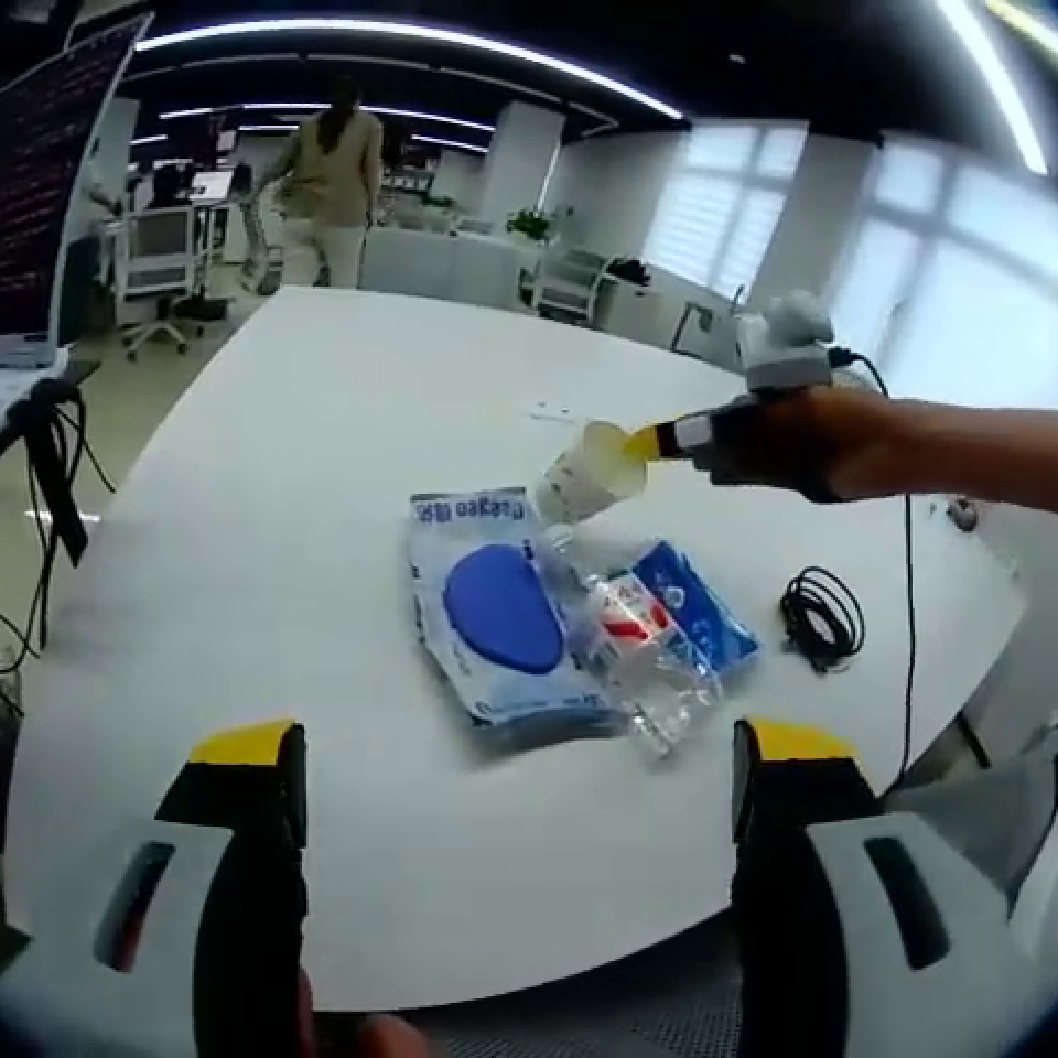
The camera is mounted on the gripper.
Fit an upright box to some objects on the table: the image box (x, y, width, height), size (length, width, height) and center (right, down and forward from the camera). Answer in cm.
1. blue white plastic package: [408, 487, 214, 249]; [20.5, 10.7, 2.8]; [-2.4, 5.0, 31.6] cm

